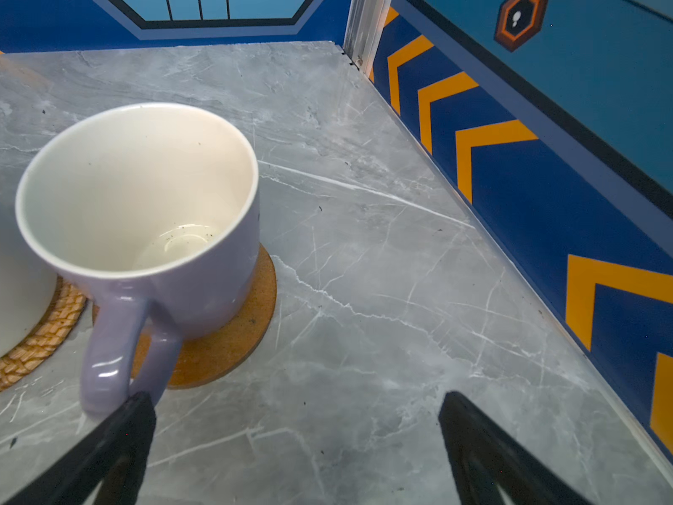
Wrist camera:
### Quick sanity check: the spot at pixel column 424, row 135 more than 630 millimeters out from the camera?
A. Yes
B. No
B. No

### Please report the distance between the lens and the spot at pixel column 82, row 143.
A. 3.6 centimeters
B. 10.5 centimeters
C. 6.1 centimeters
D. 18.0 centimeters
B. 10.5 centimeters

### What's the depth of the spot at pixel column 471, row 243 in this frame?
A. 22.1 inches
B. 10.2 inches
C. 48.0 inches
B. 10.2 inches

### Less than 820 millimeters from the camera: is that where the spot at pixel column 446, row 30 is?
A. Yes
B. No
A. Yes

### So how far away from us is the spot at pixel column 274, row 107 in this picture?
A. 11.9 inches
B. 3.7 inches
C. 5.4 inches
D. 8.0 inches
A. 11.9 inches

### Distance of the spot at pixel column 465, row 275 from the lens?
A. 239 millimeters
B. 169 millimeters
A. 239 millimeters

